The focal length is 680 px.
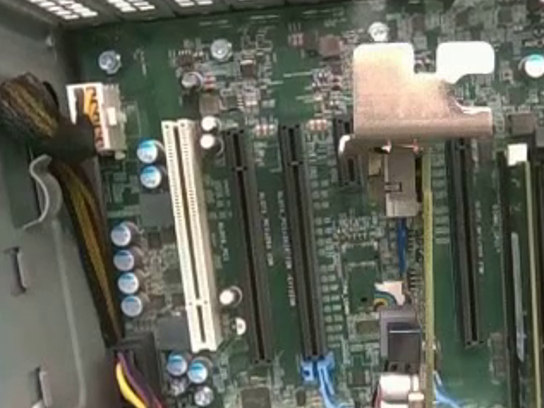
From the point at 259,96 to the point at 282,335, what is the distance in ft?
0.30

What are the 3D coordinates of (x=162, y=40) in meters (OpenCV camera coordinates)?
(-0.039, -0.059, 0.262)

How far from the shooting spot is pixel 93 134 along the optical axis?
22.3 cm

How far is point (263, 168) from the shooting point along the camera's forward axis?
0.853 feet

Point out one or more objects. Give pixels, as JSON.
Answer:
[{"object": "gpu", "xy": [386, 376]}]

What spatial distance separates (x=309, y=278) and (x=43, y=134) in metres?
0.10

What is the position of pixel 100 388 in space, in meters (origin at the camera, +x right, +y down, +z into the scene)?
(-0.064, 0.070, 0.258)

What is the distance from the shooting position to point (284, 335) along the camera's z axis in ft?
0.86

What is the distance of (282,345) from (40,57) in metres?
0.14

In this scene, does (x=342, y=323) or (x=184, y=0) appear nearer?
(x=184, y=0)

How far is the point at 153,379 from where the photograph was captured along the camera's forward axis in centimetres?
25.7

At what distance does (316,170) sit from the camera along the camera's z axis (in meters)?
0.26

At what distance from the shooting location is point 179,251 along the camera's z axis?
0.25 m

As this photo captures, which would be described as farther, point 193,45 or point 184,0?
point 193,45

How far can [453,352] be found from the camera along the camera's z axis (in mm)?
255

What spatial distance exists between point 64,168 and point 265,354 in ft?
0.32

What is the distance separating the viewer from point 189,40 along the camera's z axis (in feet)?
0.86
